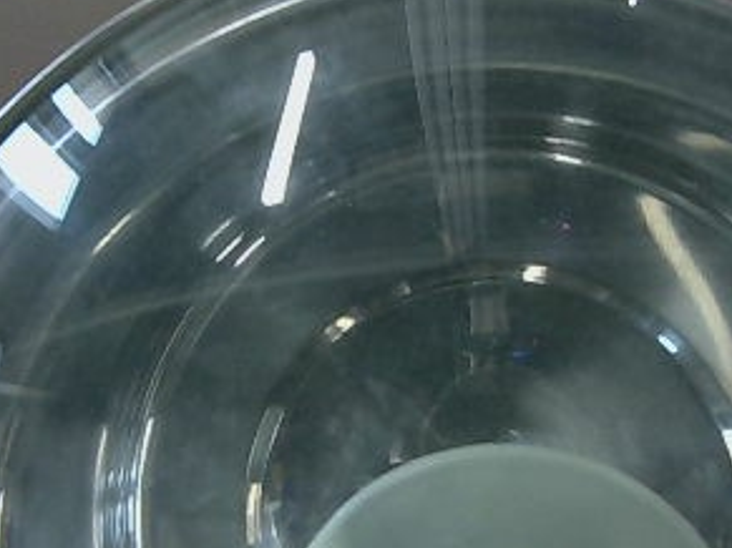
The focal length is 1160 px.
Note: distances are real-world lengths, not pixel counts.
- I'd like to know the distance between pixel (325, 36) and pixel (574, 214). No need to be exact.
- Pixel (325, 36) and pixel (574, 214) are 3 in apart.
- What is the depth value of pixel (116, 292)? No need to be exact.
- From the lens, pixel (116, 292) is about 10 in away.
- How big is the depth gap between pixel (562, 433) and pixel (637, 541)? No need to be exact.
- In this image, pixel (562, 433) is behind pixel (637, 541) by roughly 4 in.
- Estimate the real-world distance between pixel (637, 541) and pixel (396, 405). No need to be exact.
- The vector from pixel (637, 541) to pixel (396, 405) has a length of 5 in.
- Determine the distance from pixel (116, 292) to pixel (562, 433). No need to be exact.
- The distance of pixel (116, 292) from pixel (562, 433) is about 4 in.
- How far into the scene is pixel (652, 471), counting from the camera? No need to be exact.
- Pixel (652, 471) appears at a camera distance of 10 in.
